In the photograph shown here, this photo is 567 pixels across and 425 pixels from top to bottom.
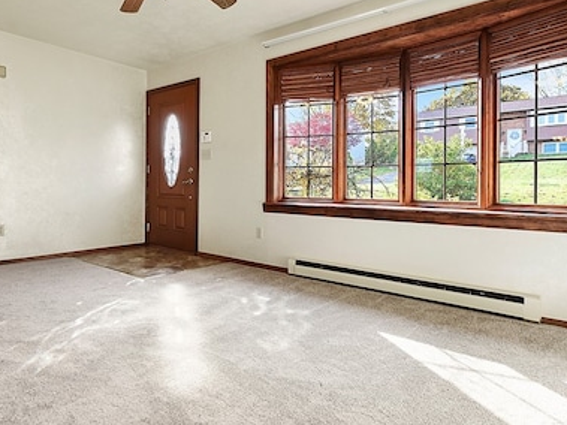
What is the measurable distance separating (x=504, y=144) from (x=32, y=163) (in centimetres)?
489

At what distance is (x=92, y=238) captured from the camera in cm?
516

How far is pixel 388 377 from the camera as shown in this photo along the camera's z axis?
2193 millimetres

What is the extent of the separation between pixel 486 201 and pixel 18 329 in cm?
365

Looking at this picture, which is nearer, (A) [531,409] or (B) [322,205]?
(A) [531,409]

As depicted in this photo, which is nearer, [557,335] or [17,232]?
[557,335]

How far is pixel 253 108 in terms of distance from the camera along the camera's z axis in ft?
15.2

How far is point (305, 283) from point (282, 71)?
7.75ft

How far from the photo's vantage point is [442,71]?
147 inches

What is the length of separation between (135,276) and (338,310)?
2.06m

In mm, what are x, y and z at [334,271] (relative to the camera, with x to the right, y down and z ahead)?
(455, 559, 4083)

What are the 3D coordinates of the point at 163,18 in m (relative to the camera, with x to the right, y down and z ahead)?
(-1.25, -2.03, 3.88)

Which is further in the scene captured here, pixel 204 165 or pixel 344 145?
pixel 204 165

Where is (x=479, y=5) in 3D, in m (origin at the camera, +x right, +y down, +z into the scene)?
(1.51, -1.65, 3.34)

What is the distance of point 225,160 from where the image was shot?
4.93 m

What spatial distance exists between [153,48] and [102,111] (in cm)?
117

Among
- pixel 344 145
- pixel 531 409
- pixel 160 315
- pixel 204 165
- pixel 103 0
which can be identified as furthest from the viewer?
pixel 204 165

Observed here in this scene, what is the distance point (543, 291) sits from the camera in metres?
3.24

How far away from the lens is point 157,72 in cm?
561

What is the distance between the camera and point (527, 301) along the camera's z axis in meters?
3.20

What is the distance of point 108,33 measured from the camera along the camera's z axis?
4201mm

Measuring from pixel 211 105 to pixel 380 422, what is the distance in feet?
13.6

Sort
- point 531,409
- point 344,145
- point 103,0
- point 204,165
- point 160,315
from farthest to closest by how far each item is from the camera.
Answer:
point 204,165 → point 344,145 → point 103,0 → point 160,315 → point 531,409
